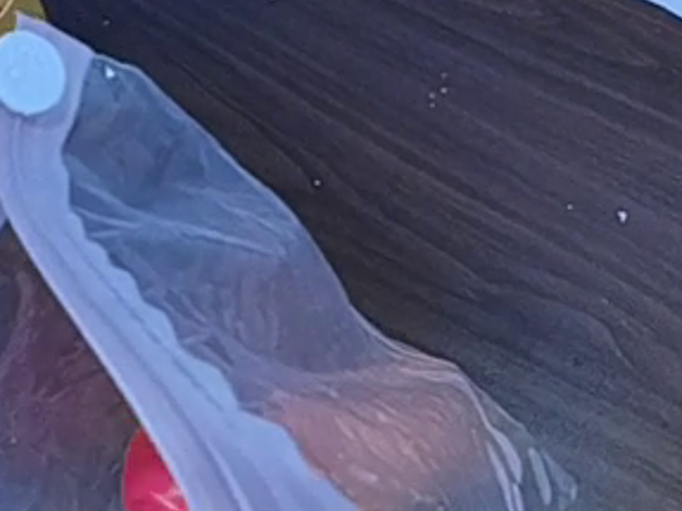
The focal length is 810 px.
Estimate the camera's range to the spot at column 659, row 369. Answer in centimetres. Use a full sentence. Relative to the camera, the spot at column 659, row 369 sits at a depth of 41.3 cm.
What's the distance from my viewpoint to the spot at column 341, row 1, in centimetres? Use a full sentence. The spot at column 341, row 1 lies at roughly 53.4 cm from the camera.
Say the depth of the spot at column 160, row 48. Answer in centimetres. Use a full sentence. In camera coordinates, the spot at column 160, row 48 has a depth of 53.2 cm.
